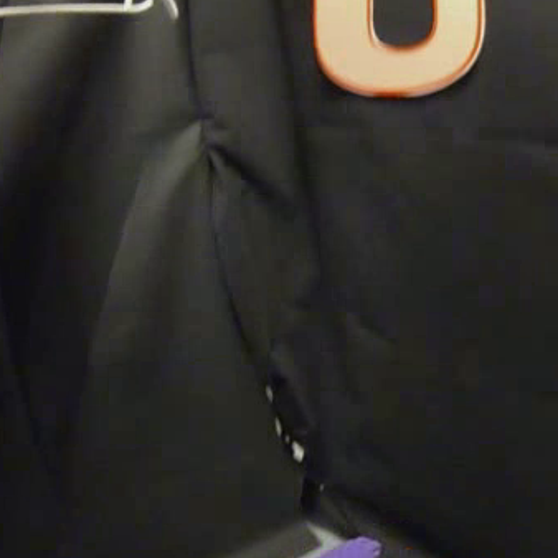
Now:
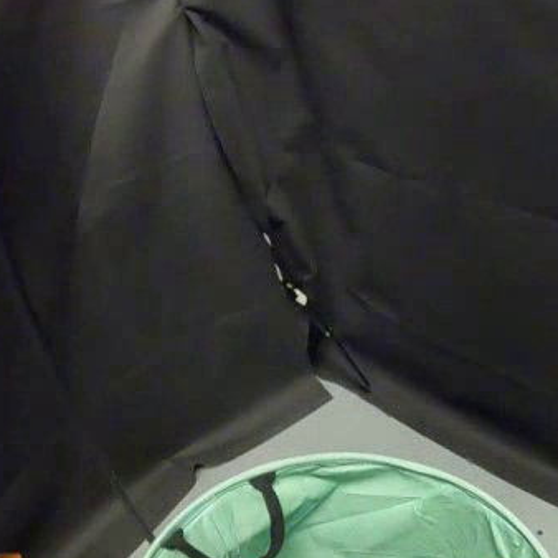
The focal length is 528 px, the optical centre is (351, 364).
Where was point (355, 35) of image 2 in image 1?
[368, 199]
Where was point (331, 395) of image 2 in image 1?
[320, 542]
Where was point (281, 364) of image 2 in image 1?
[275, 510]
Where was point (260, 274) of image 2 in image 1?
[260, 426]
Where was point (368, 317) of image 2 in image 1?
[363, 475]
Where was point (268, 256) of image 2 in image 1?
[269, 410]
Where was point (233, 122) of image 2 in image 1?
[246, 273]
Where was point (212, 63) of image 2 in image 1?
[229, 209]
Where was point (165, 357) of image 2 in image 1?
[163, 494]
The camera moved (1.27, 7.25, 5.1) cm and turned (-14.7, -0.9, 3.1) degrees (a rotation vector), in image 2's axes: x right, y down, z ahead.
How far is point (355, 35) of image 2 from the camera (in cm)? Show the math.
Match in image 1: (368, 199)
Lens distortion: too large to triangulate
Depth ≈ 69.4 cm
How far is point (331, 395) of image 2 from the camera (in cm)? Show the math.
Match in image 1: (320, 542)
Lens distortion: too large to triangulate
Depth ≈ 125.3 cm
